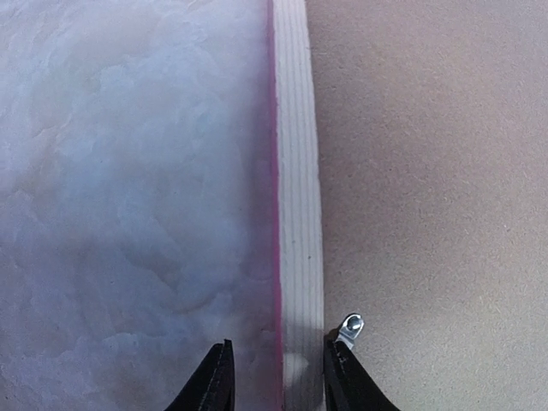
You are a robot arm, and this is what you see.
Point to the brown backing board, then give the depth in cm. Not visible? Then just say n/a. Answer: 429,170, 12.1 cm
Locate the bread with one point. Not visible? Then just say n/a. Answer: n/a
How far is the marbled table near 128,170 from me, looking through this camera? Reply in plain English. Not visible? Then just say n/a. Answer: The marbled table near 128,170 has a depth from the camera of 11.2 cm.
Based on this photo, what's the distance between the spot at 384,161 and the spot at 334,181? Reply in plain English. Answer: The spot at 384,161 and the spot at 334,181 sit about 2.4 cm from each other.
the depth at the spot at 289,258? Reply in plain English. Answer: The spot at 289,258 is at a depth of 10.2 cm.
